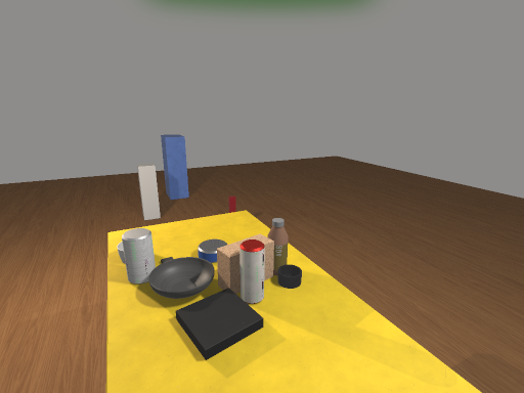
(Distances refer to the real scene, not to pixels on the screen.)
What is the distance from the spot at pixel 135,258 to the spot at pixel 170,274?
Approx. 9.3 cm
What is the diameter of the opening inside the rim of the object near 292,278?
Approx. 5.1 cm
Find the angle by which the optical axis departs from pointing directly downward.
Approx. 73°
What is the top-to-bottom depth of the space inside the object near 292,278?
Approx. 2.6 cm
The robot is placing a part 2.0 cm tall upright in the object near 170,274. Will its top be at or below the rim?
Yes
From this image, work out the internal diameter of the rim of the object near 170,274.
Approx. 14.0 cm
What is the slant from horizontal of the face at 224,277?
Approx. 90°
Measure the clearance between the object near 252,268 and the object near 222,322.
Approx. 1.2 cm
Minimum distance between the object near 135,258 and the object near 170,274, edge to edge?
Approx. 1.7 cm
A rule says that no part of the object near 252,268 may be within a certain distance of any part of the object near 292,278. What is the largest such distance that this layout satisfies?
Approx. 5.4 cm
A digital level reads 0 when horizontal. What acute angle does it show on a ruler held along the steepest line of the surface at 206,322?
Approx. 0°
